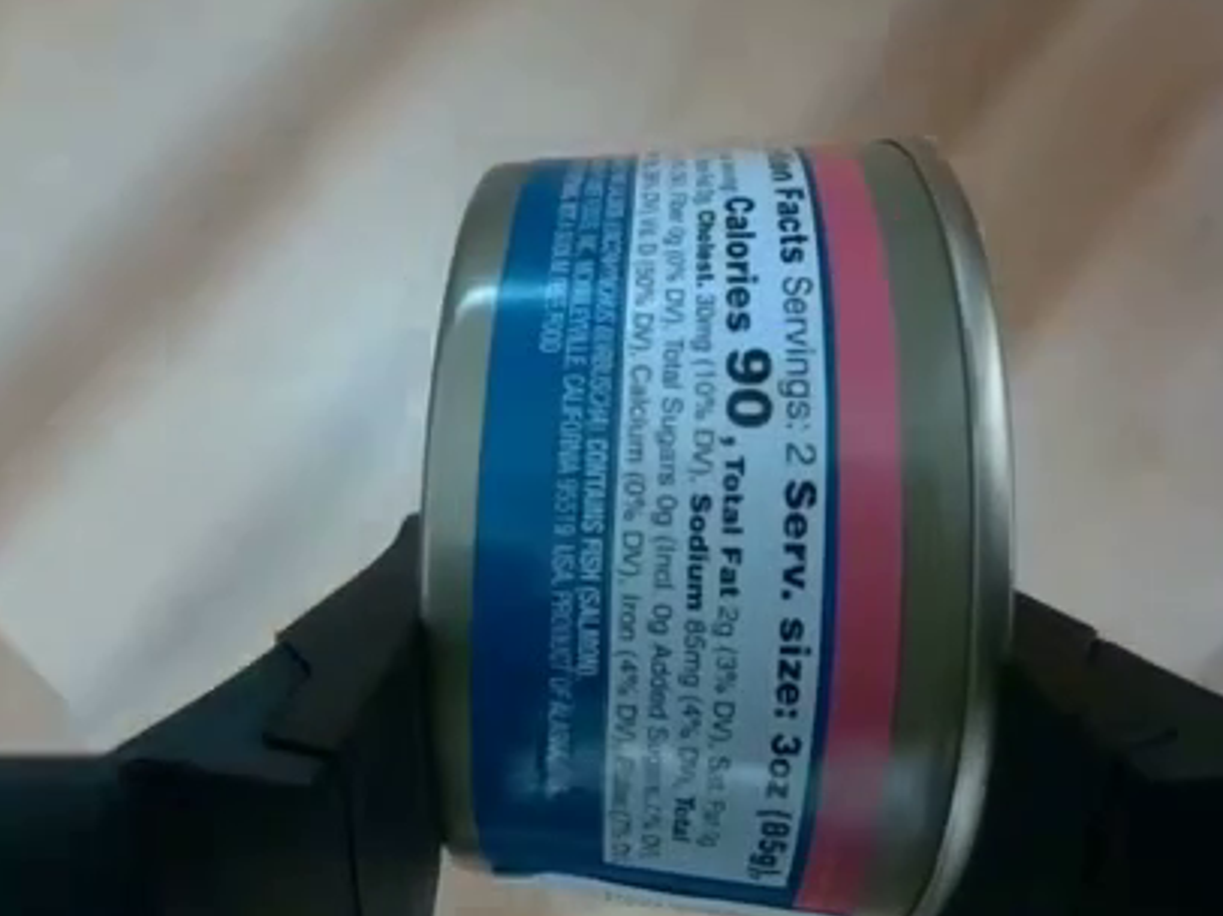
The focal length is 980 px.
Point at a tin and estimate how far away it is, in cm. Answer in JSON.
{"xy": [721, 453], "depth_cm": 7.4}
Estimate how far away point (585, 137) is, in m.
0.263
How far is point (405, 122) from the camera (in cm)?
26.8
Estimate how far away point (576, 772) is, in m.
0.077
